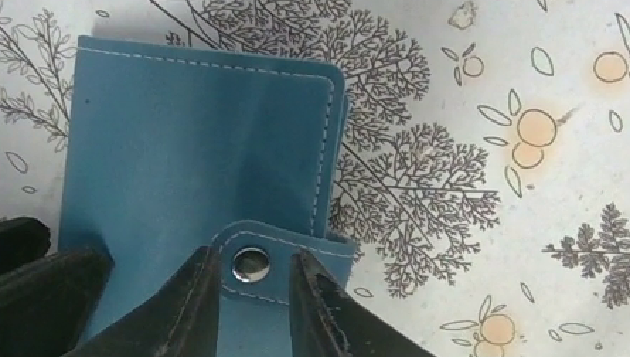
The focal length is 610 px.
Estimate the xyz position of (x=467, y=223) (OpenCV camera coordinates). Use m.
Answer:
(0.043, 0.013, 0.180)

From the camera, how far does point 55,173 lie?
0.182 metres

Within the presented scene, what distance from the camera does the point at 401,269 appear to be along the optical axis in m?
0.184

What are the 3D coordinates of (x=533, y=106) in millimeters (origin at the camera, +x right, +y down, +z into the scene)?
(59, -19, 174)

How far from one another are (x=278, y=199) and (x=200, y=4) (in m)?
0.060

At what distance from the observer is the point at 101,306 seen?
175 millimetres

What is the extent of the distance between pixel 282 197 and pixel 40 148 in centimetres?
8.0

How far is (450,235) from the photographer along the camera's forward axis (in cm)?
18.1

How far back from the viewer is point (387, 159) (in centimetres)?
17.8

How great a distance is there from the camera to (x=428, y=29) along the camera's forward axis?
0.560 feet

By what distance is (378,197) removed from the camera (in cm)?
18.0

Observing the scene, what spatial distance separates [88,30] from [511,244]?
0.137 m

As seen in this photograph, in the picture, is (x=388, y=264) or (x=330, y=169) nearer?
(x=330, y=169)

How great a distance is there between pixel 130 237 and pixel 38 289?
29 mm

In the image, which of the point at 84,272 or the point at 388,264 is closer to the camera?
the point at 84,272

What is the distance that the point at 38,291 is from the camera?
0.490 feet

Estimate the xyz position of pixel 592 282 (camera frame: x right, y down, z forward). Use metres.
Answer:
(0.079, 0.030, 0.182)

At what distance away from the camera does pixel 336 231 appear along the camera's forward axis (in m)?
0.181

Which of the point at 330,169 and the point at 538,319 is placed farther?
the point at 538,319

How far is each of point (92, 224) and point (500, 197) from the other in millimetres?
117

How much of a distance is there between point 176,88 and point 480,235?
9.5 centimetres
